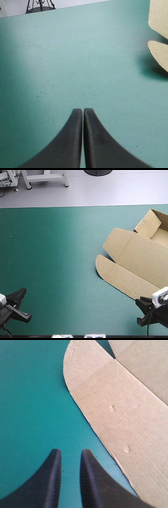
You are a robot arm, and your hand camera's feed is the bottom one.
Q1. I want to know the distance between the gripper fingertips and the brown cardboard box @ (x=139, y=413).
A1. 177 mm from the fingertips.

